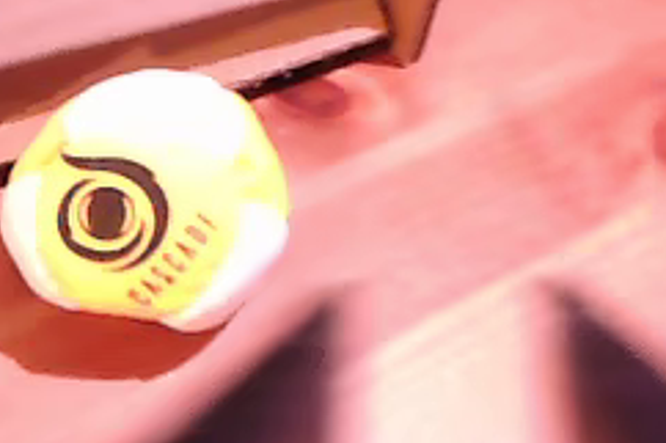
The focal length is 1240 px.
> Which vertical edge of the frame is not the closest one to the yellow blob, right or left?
right
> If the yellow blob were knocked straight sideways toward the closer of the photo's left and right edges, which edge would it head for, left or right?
left
